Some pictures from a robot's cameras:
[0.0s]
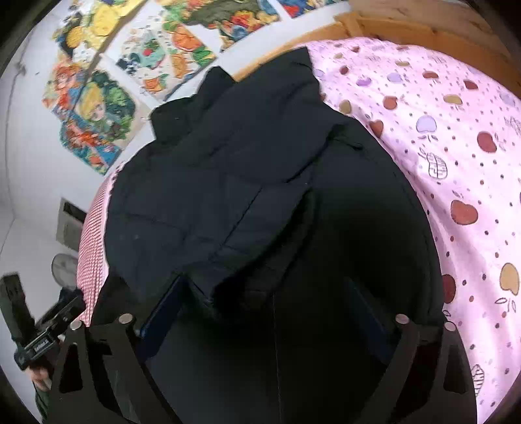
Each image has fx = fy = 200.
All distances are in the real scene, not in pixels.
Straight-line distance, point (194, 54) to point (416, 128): 66.8 centimetres.
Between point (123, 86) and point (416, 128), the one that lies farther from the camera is point (123, 86).
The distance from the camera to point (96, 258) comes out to 34.4 centimetres.
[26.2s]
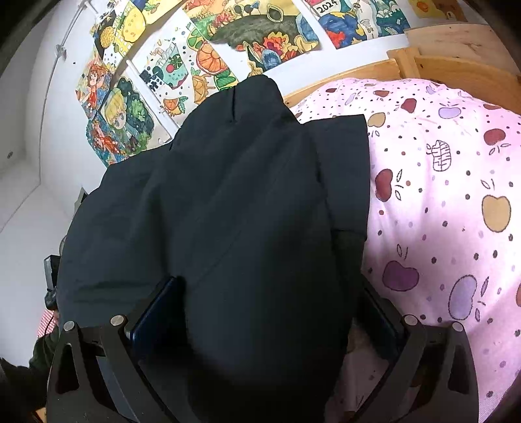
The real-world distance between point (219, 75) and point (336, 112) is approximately 46.3 centimetres.
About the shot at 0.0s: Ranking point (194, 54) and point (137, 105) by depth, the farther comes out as point (137, 105).
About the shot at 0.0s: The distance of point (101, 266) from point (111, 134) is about 61.2 centimetres.
